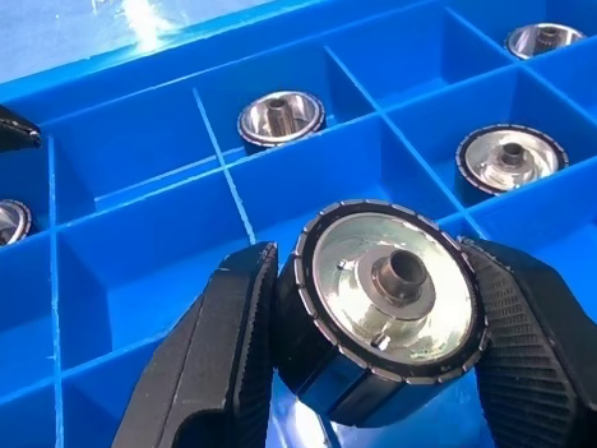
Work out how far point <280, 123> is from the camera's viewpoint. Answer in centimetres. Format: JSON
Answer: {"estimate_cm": 19.2}
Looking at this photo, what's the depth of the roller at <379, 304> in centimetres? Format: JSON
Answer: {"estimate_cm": 8.0}
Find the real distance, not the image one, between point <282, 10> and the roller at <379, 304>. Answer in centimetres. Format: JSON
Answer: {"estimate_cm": 13.9}
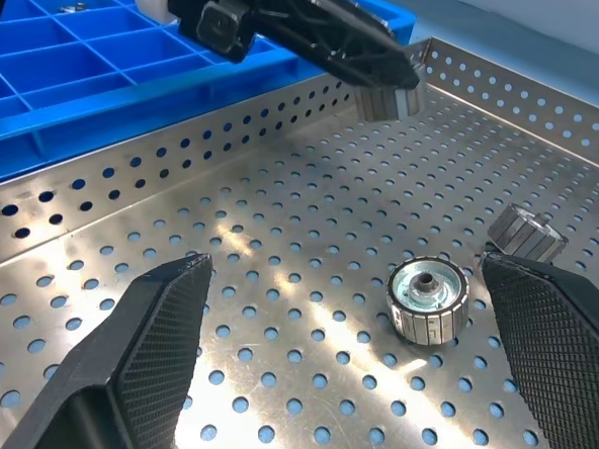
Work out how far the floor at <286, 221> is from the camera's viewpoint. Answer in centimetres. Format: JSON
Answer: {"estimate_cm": 25.0}
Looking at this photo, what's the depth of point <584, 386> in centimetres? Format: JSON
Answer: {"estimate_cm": 6.5}
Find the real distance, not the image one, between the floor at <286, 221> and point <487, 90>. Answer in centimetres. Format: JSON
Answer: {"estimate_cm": 25.6}
